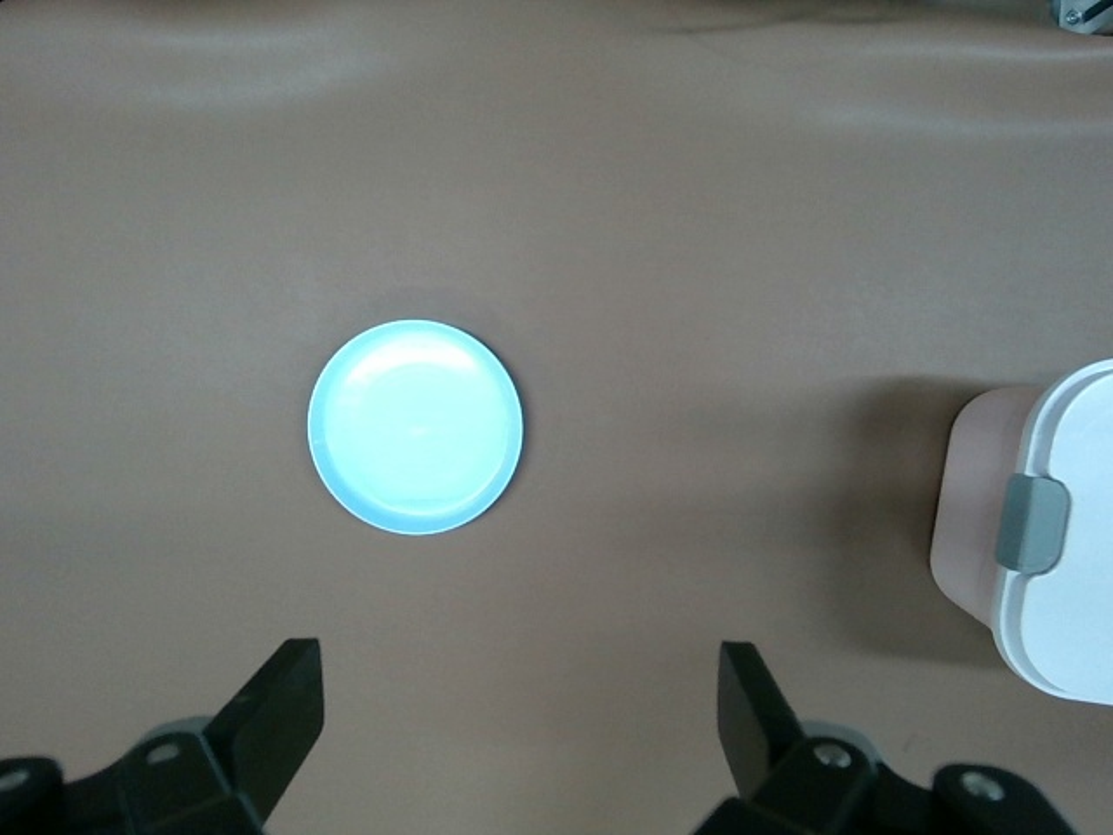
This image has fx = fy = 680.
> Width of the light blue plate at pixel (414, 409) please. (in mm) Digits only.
185
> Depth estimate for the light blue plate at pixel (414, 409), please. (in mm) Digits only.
592
